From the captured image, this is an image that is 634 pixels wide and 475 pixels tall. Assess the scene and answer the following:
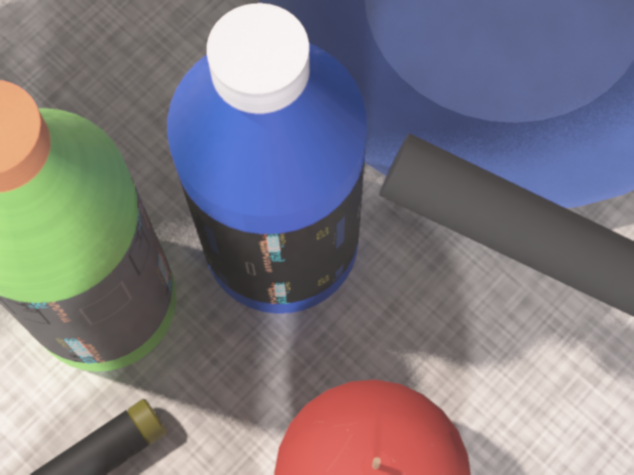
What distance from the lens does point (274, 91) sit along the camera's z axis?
1.073 ft

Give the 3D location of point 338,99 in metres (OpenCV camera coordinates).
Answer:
(0.007, -0.045, 0.365)

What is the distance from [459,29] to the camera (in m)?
0.520

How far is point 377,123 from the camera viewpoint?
1.619 ft

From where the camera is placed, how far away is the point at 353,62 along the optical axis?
50.9 cm

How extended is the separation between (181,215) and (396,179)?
6.75 inches

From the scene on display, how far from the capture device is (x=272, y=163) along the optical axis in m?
0.356

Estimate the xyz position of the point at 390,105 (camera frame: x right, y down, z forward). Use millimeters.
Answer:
(33, -59, 501)

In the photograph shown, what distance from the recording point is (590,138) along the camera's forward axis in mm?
495

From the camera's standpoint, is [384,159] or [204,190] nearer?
[204,190]

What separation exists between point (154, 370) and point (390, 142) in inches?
5.53

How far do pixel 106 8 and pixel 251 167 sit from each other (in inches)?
8.23

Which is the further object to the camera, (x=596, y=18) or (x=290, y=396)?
(x=596, y=18)

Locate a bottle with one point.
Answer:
[270,160]

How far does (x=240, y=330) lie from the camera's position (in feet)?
1.566

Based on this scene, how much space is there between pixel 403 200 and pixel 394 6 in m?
0.199

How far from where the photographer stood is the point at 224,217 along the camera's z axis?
378 millimetres

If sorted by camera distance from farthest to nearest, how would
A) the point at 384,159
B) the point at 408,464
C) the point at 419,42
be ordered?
1. the point at 419,42
2. the point at 384,159
3. the point at 408,464
